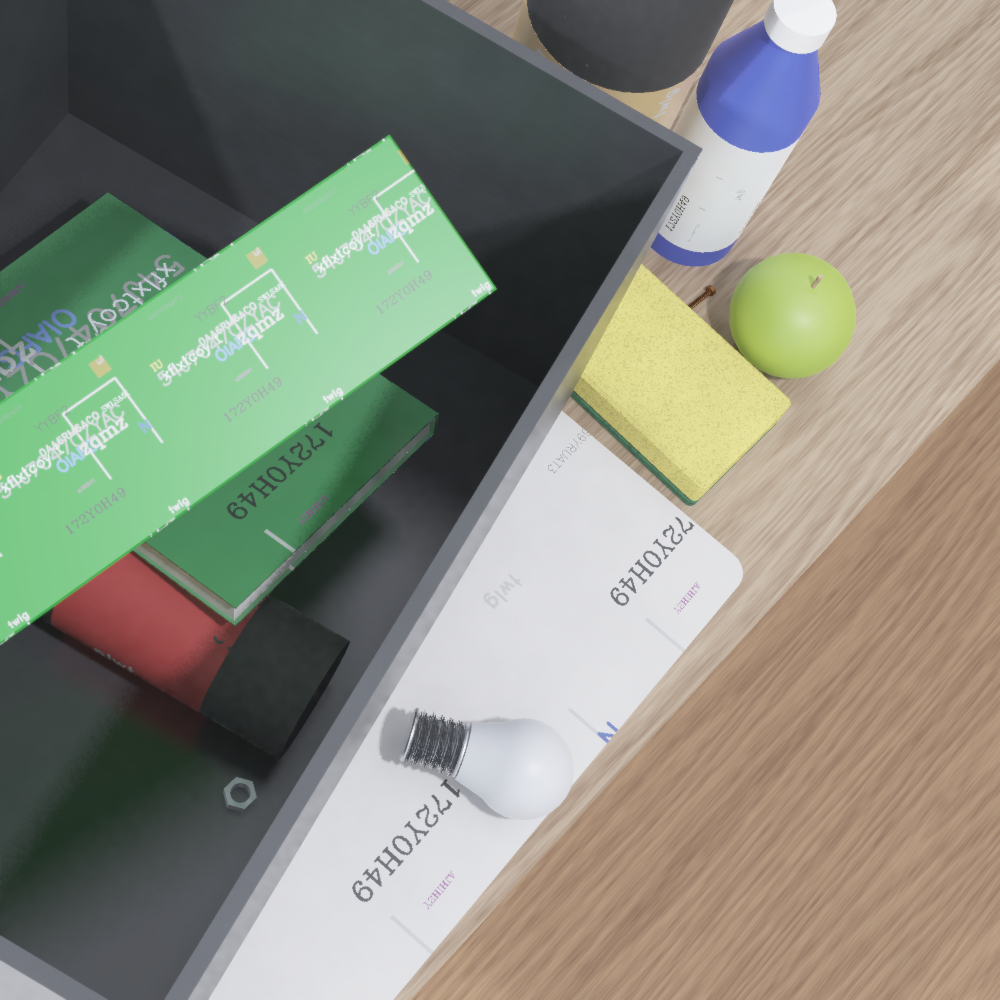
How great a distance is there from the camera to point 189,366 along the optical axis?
573 mm

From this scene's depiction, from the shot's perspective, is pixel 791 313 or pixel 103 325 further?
pixel 791 313

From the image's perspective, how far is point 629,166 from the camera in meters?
0.74

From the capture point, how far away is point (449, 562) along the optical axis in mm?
625

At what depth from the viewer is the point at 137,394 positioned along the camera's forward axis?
1.868 ft

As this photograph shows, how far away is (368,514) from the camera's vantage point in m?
0.86

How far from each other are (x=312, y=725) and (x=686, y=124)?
34.6 centimetres

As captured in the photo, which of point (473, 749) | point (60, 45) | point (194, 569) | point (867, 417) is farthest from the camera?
point (867, 417)

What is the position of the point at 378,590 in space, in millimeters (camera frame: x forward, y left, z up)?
(849, 57, -43)

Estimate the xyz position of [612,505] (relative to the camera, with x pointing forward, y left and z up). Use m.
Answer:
(0.896, -0.056, -0.003)

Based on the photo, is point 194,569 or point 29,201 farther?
point 29,201

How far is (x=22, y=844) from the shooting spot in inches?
30.26

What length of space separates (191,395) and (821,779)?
112.0 cm

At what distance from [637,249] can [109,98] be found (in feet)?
1.08

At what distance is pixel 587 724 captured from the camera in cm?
84.7

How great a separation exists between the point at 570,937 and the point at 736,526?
0.68 metres

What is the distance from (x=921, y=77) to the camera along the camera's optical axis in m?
1.05

